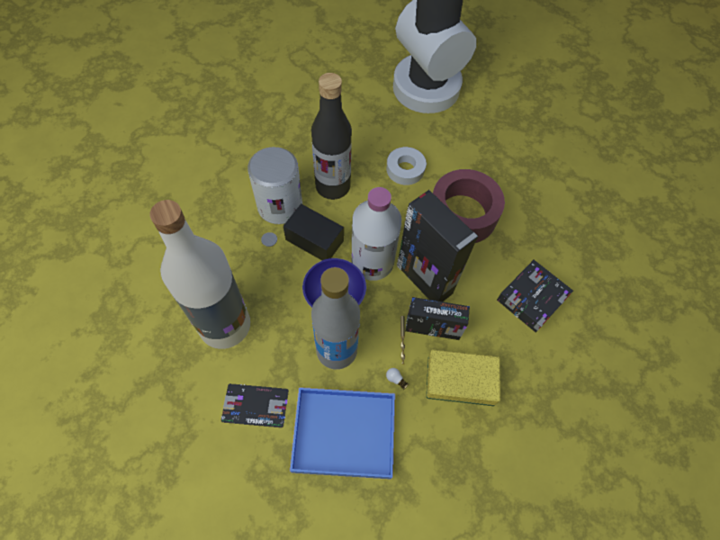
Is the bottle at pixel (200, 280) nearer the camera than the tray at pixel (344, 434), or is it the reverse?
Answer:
The bottle, it seems.
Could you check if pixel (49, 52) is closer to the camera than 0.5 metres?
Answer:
No
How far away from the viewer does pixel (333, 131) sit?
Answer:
The camera is 0.771 metres from pixel (333, 131).
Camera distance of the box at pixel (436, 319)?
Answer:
It's roughly 0.744 metres from the lens.
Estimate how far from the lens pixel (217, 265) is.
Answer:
0.622 metres, roughly.
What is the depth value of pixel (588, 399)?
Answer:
0.767 metres, roughly.
